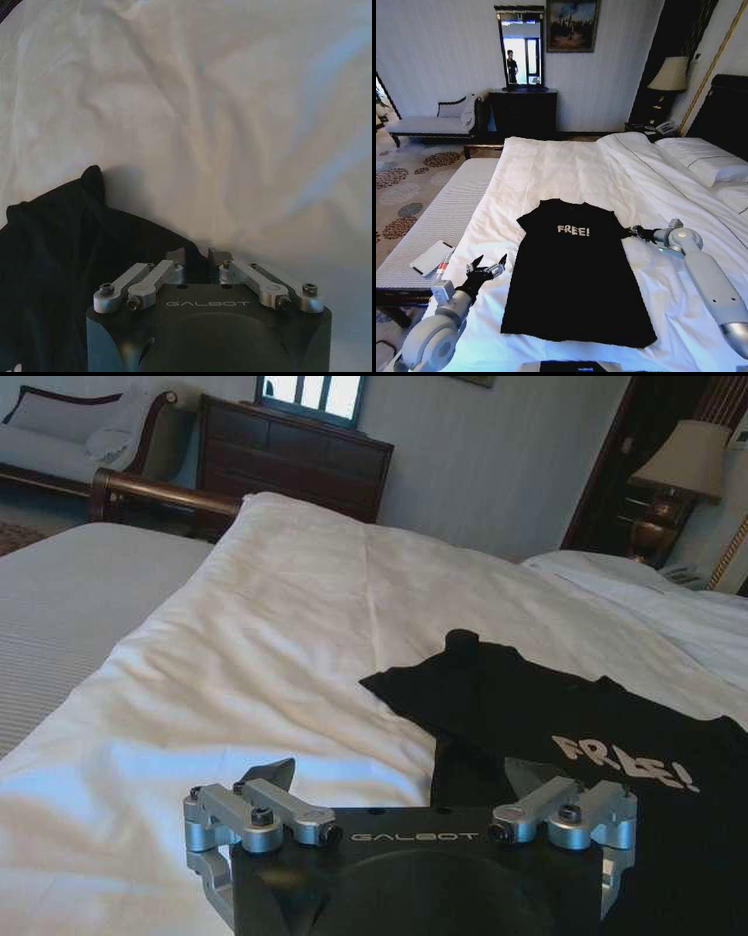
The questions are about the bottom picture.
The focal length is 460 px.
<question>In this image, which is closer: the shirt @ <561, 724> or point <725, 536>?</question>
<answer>The shirt @ <561, 724>.</answer>
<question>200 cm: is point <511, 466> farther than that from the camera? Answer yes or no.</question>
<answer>Yes.</answer>
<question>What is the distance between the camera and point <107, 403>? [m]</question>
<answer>2.897 m.</answer>
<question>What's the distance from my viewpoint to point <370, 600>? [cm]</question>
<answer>80.3 cm.</answer>
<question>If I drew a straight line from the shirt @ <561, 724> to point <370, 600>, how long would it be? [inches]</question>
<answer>14.9 in.</answer>
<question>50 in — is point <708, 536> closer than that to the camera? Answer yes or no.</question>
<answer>No.</answer>
